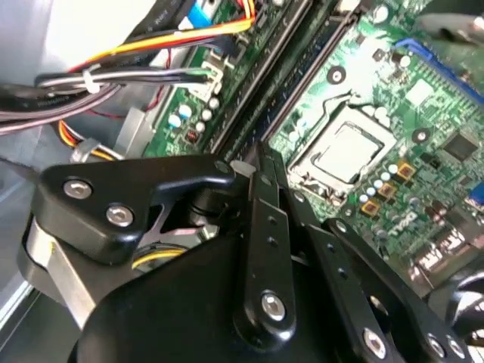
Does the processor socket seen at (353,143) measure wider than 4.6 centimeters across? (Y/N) Y
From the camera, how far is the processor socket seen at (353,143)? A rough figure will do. 20 centimeters, roughly.
